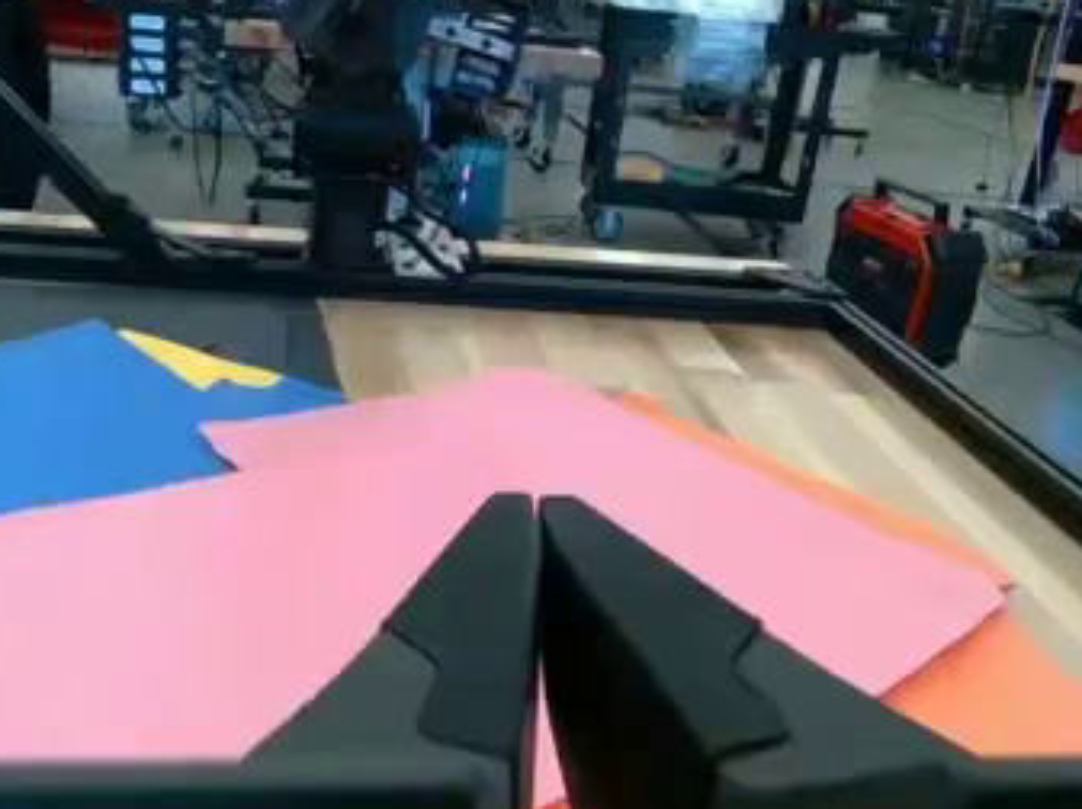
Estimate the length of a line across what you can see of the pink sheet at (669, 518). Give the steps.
Actual size ≈ 31.0 cm
Opposite edges: (352, 405), (974, 628)
Size in the image = √((974 - 352)² + (628 - 405)²) = 661 px
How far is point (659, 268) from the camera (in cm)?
83.8
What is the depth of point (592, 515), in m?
0.099
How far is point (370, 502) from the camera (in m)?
0.468
